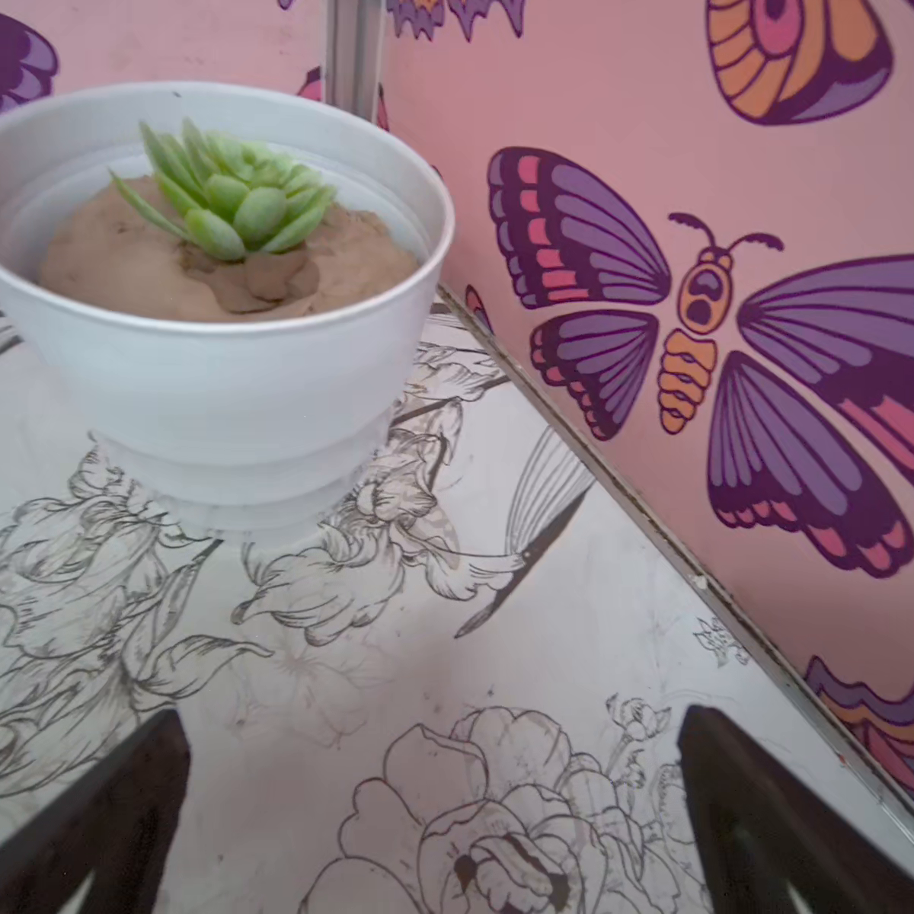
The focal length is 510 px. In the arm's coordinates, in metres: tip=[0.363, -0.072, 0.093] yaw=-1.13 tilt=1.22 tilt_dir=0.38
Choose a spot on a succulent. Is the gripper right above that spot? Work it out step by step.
Succulent: at (249, 201)
Spot straight below the gripper: (392, 829)
Gap right in the image ~ -0.058 m
Gap up in the image ~ 0.102 m
Image right, in the arm's axes = (cos(yaw), sin(yaw)) = (cos(-1.13), sin(-1.13)) = (0.427, -0.904)
Image up, in the arm's axes = (-sin(yaw), cos(yaw)) = (0.904, 0.427)
Move = gap right * image right + gap up * image up = -0.058 * (0.427, -0.904) + 0.102 * (0.904, 0.427) = (0.067, 0.096) m
Target = tip + move = (0.363, -0.072) + (0.067, 0.096) = (0.430, 0.024) m
Distance to move = sqrt(0.067**2 + 0.096**2) = 0.117 m
Lined up (within 0.02 m)? 0.117 >= 0.02, so no
